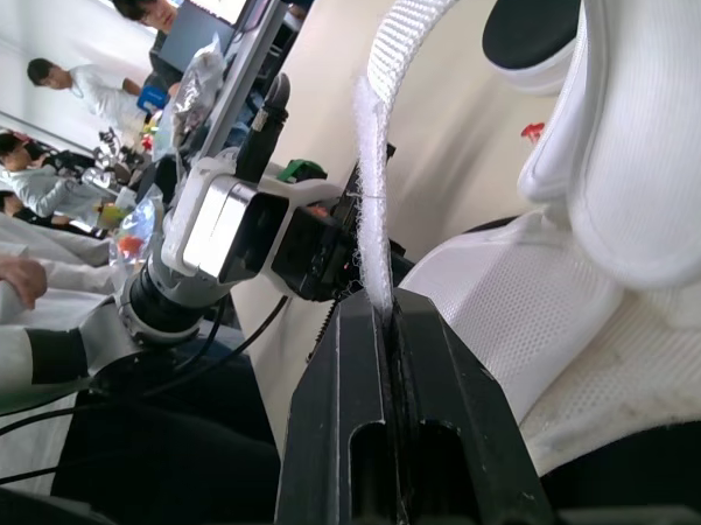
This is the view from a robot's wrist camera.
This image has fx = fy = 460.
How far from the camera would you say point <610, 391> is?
5.5 inches.

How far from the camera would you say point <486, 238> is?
7.1 inches.

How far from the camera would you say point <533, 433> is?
5.5 inches.

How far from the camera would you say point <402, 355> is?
2.8 inches.

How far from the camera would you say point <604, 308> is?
5.5 inches.

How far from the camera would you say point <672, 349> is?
5.3 inches.

